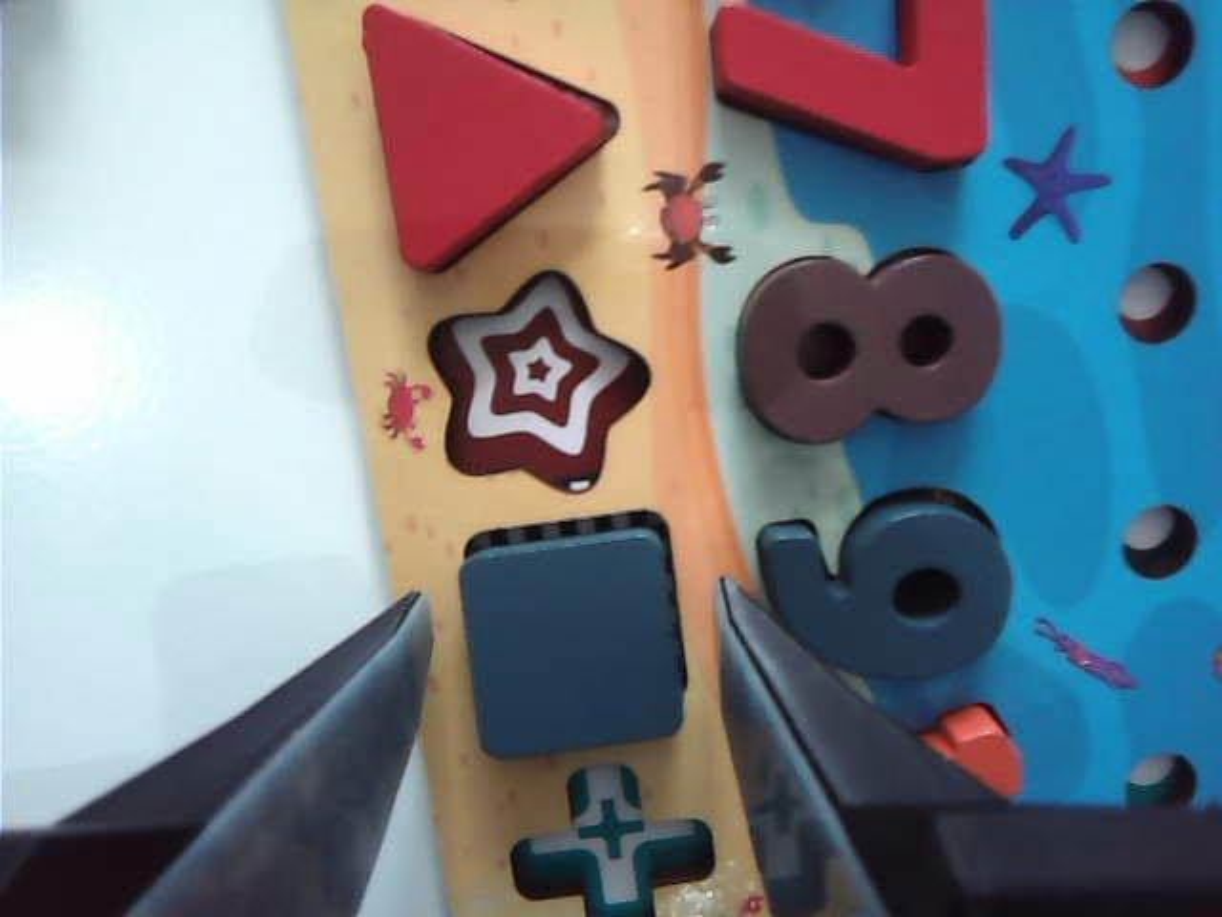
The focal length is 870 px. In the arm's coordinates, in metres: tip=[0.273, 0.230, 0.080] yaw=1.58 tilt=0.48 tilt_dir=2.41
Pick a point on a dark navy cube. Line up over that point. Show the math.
Dark navy cube: at (575, 640)
Spot straight below the gripper: (570, 610)
Offset right in the image: about 0.001 m
Offset up in the image: about -0.005 m
Image right, in the arm's axes = (cos(yaw), sin(yaw)) = (cos(1.58), sin(1.58)) = (-0.009, 1.000)
Image up, in the arm's axes = (-sin(yaw), cos(yaw)) = (-1.000, -0.009)
Move = offset right * image right + offset up * image up = 0.001 * (-0.009, 1.000) + (-0.005) * (-1.000, -0.009) = (0.005, 0.001) m
Goal = tip + move = (0.273, 0.230) + (0.005, 0.001) = (0.278, 0.231) m
Length of the move = sqrt(0.005^2 + 0.001^2) = 0.005 m
Lined up before the move (within 0.02 m)? 0.005 < 0.02, so yes
